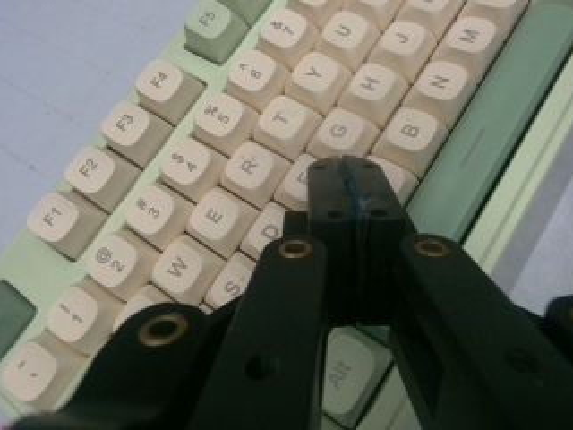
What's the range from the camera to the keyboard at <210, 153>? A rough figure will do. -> about 6 inches
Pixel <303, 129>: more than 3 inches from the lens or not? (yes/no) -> yes
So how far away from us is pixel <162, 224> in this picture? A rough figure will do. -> about 6 inches
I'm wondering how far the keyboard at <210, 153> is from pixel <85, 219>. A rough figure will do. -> about 2 inches
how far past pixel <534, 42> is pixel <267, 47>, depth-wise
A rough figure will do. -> about 1 inch
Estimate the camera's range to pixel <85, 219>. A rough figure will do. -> about 6 inches
